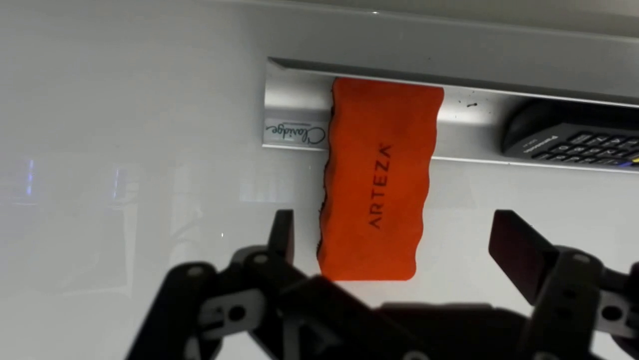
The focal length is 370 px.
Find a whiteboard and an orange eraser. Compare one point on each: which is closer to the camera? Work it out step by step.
Whiteboard: at (100, 100), depth ≈ 21.6 cm
Orange eraser: at (377, 180), depth ≈ 18.9 cm
Depths: 18.9 < 21.6
Closer to the camera: orange eraser
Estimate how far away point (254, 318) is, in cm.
11.7
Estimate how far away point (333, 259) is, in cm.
19.6
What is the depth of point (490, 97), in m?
0.22
